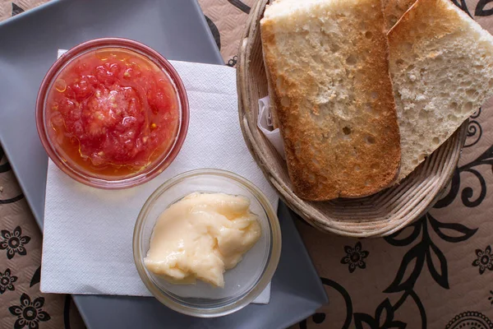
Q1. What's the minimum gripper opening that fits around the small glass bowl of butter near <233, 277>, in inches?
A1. A gripper closing on the small glass bowl of butter near <233, 277> needs an opening of about 3.5 inches.

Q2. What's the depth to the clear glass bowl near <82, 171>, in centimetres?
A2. Along the camera's viewing axis, the clear glass bowl near <82, 171> is 40.9 centimetres out.

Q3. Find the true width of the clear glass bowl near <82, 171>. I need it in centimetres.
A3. The clear glass bowl near <82, 171> measures 9.0 centimetres across.

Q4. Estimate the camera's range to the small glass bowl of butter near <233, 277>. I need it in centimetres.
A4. The distance from the camera to the small glass bowl of butter near <233, 277> is 42.6 centimetres.

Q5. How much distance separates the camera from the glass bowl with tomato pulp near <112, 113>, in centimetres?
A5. Looking through the camera, the glass bowl with tomato pulp near <112, 113> is about 39.5 centimetres away.

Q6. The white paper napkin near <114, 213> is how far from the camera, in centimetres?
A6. From where the picture was taken, the white paper napkin near <114, 213> is about 42.3 centimetres away.

